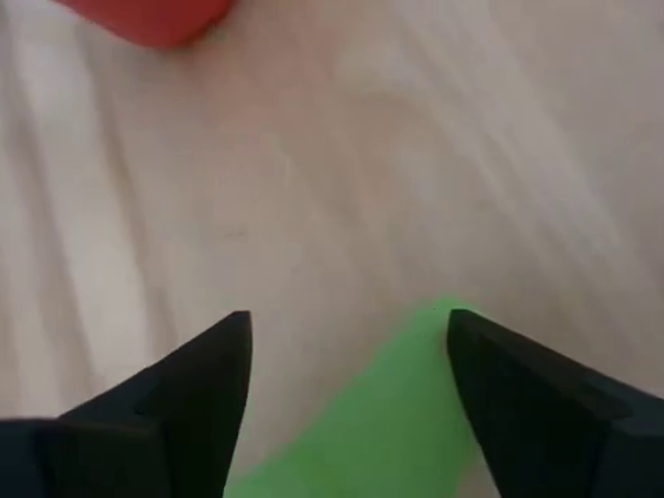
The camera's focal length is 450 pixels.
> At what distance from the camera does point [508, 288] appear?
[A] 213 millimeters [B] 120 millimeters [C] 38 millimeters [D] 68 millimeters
[B]
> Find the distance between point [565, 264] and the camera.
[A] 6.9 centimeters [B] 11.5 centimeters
[B]
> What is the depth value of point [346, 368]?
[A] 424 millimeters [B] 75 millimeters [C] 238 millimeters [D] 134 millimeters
[D]
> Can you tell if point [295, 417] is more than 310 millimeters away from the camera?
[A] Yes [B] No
[B]
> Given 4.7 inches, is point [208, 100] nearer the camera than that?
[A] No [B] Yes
[A]
